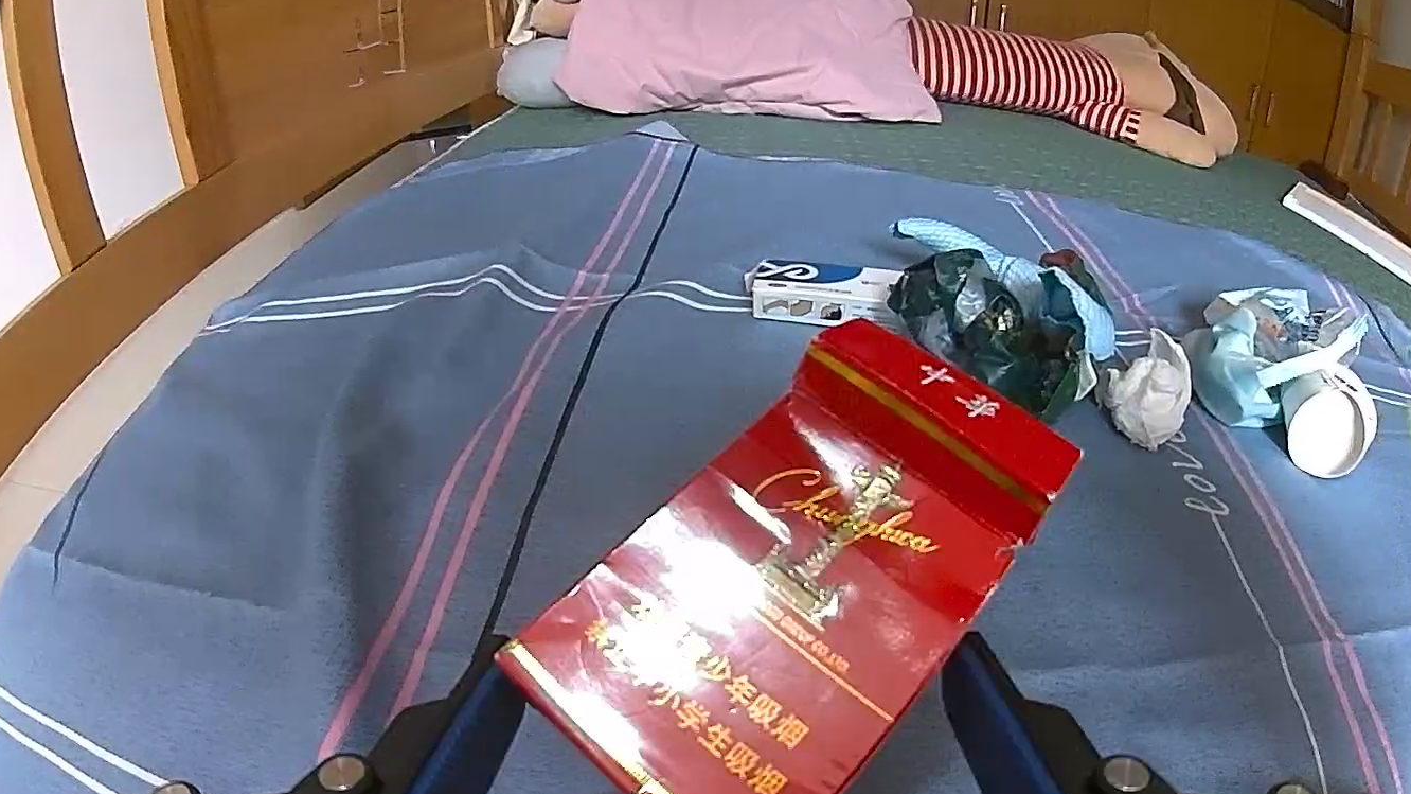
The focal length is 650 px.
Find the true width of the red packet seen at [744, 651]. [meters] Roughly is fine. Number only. 0.05
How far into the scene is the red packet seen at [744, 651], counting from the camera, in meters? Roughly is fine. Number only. 0.10
